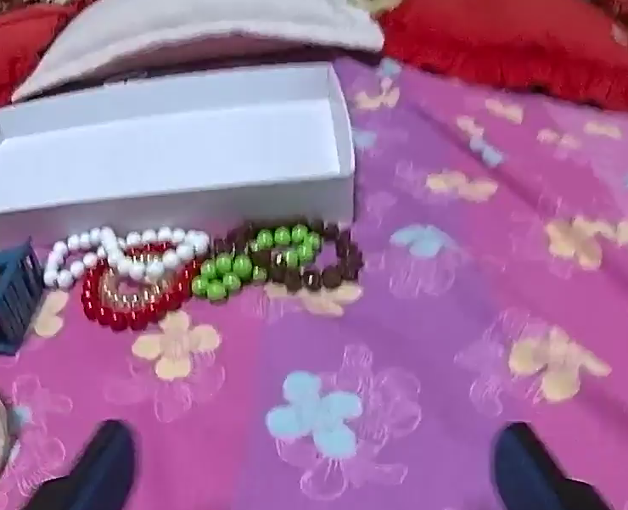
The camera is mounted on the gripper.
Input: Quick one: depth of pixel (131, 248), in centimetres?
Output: 27.7 cm
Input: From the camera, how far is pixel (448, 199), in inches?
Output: 12.3 in
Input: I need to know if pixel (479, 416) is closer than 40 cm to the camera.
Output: Yes
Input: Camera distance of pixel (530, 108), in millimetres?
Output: 445 mm
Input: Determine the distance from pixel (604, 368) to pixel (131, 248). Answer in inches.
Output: 9.7 in
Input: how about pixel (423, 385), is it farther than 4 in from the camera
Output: Yes
